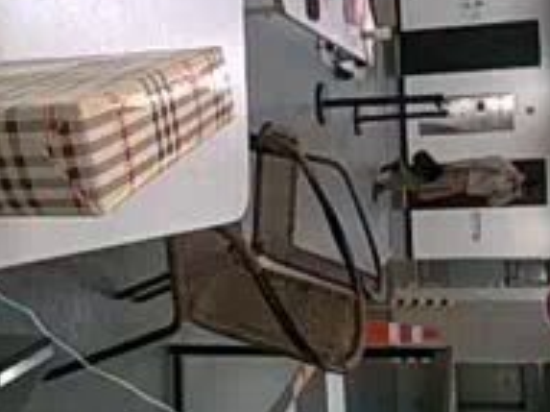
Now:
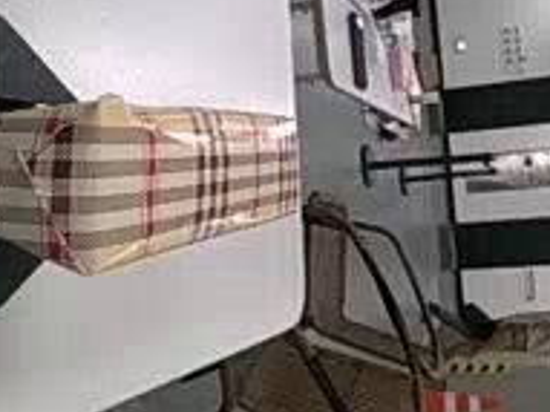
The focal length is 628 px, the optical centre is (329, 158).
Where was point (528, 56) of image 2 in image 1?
[485, 1]
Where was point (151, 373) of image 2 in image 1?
[109, 238]
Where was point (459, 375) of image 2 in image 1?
[404, 308]
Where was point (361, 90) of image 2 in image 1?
[313, 21]
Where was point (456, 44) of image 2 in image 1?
out of view
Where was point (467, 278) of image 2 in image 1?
[417, 217]
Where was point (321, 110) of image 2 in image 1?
[276, 46]
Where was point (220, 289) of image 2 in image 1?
[171, 178]
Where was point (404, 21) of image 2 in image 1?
out of view
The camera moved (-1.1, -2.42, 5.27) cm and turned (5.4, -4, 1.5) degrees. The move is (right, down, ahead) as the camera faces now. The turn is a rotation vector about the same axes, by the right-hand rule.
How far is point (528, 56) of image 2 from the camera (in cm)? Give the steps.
Same point in image 1: (485, 1)
Lens distortion: small
Without the rotation = (485, 1) rotated by (-5.4, 4, -1.5) degrees = (526, 56)
Parallax in x = 526 - 528 = -2 px, too small to triangulate
Estimated depth ≈ 943.8 cm
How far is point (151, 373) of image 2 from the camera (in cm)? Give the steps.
Same point in image 1: (109, 238)
Lens distortion: small
Without the rotation = (109, 238) rotated by (-5.4, 4, -1.5) degrees = (157, 302)
Parallax in y = 302 - 373 = -71 px
Pixels from centre = 302 - 158 = 144 px
Depth = (focal length × move down - pixels from centre × move ahead) / parallax = (628 × (-2.42) - 144 × 5.27) / (-71) = (-1519.76 - 758.88) / (-71) = -2278.64 / (-71) = 32.1 cm
